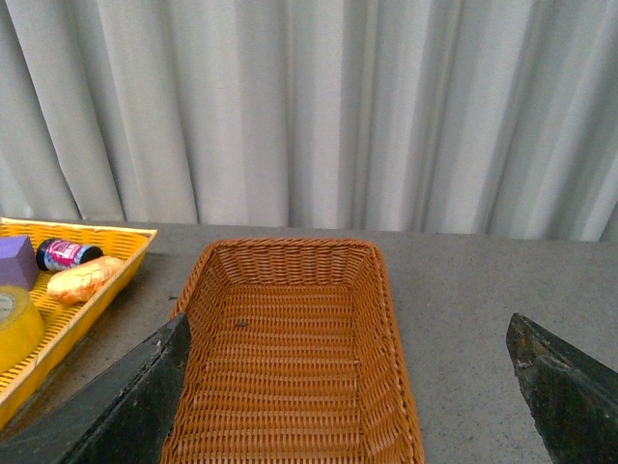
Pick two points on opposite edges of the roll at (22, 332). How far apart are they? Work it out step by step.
Physical size ≈ 8.1 cm
Endpoints: (22, 289), (22, 360)
Size in pixels = 360 - 289 = 71 px
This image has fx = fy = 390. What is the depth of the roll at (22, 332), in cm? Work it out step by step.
Distance from the camera = focal length × physical size / size in pixels = 390 × 8.1 / 71 = 44.5 cm
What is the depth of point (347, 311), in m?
0.490
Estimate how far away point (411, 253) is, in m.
0.644
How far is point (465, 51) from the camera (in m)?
0.580
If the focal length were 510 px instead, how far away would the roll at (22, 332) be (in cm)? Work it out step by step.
Distance from the camera = focal length × physical size / size in pixels = 510 × 8.1 / 71 = 58.2 cm
